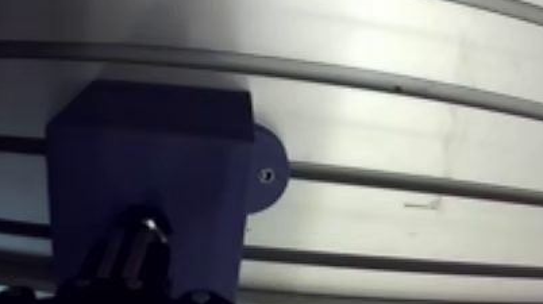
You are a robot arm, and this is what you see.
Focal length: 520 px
measured depth of point x=135, y=133: 17.2 cm
point x=81, y=156 depth: 17.3 cm
Distance (point x=135, y=196, point x=230, y=191): 3.4 cm
straight-line distance point x=160, y=43 to point x=135, y=33: 1.2 cm
